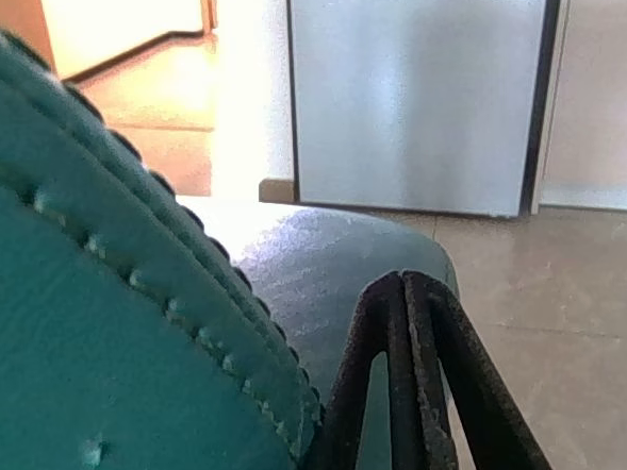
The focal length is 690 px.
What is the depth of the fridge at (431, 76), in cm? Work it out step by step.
Actual size ≈ 66.1 cm
Endpoints: (292, 76), (549, 76)
Apparent size = 549 - 292 = 257 px
Depth = focal length * actual size / apparent size = 690 * 66.1 / 257 = 177.5 cm
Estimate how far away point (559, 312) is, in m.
1.513
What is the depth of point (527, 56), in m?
1.648
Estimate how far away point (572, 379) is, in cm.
132.1
